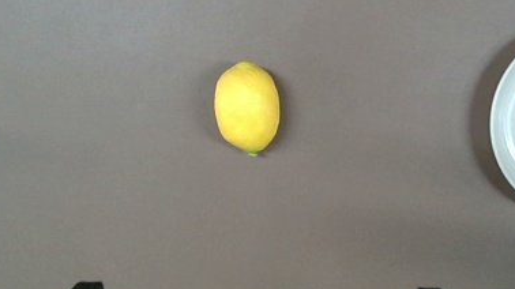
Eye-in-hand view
I'd like the distance from the camera to the lemon at (245,93). I need it in cm. Digits only.

48.9

What's the lemon at (245,93)'s width, in cm? Digits only.

6.0

How long is the lemon at (245,93), as best you can tell, in cm? Digits only.

8.6

